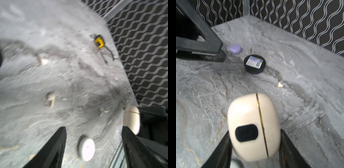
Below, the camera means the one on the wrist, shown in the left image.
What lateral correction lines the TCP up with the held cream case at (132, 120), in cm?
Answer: 5.9 centimetres to the right
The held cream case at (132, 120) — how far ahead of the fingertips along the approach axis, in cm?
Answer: about 4.2 centimetres
